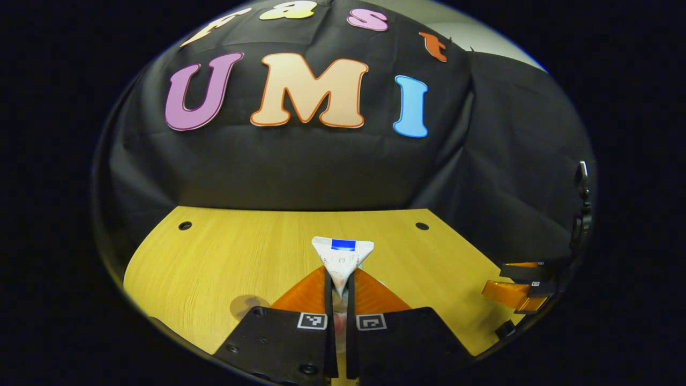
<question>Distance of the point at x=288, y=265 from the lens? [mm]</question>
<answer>354 mm</answer>
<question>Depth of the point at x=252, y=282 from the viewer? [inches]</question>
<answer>11 in</answer>
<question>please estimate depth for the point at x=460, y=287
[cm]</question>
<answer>30 cm</answer>
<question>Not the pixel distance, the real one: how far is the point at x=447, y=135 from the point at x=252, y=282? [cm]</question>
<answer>87 cm</answer>
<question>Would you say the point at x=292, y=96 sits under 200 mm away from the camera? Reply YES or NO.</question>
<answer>NO</answer>
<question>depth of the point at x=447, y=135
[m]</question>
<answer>0.59 m</answer>
